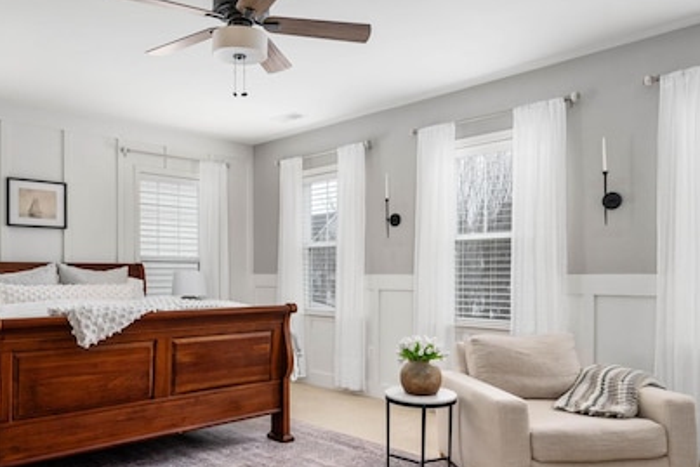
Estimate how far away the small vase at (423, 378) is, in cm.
323.4
